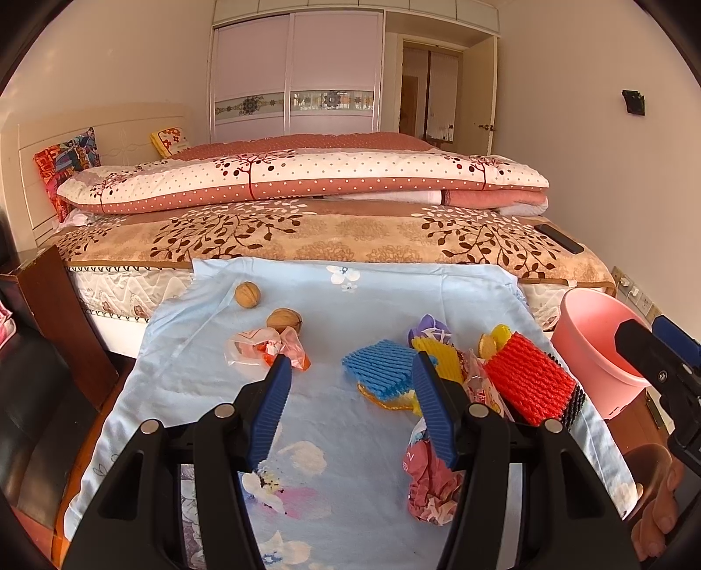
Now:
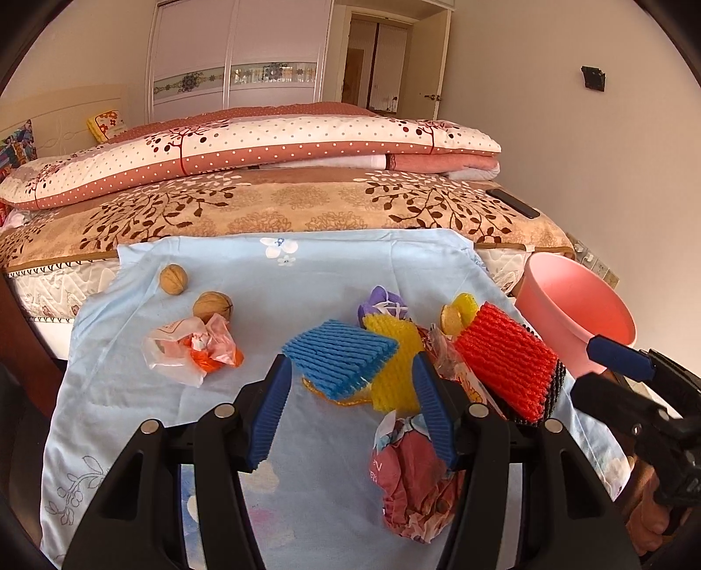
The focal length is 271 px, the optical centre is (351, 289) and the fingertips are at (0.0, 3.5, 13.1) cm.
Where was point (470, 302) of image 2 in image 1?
[506, 332]
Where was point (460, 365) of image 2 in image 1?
[485, 381]
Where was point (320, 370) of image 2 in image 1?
[373, 377]
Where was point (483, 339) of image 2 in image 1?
[509, 363]
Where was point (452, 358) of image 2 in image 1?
[480, 375]
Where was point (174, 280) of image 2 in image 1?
[249, 295]
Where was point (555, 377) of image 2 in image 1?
[573, 402]
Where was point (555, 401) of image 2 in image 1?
[571, 424]
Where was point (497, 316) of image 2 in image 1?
[523, 344]
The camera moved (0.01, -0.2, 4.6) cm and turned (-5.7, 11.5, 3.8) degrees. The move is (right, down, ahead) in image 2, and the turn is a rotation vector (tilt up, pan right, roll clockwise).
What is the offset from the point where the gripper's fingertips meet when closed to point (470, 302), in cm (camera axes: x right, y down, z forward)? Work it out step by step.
Match in image 1: (506, 332)
Lens distortion: too large to triangulate
Depth ≈ 25.6 cm
Right of the camera ≈ 12.1 cm
Down from the camera ≈ 1.4 cm
From the fingertips = (right, down, depth) - fingertips = (12.1, 1.4, 25.6) - (0.0, 3.5, 13.1) = (12.1, -2.1, 12.5) cm
If I closed now, would that point be between the fingertips? no
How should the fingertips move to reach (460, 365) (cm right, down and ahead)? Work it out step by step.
Match in image 1: (485, 381)
Lens distortion: too large to triangulate
Depth ≈ 15.6 cm
Right of the camera ≈ 6.9 cm
Down from the camera ≈ 4.8 cm
From the fingertips = (right, down, depth) - fingertips = (6.9, 4.8, 15.6) - (0.0, 3.5, 13.1) = (6.9, 1.3, 2.5) cm
If I closed now, would that point be between the fingertips? no
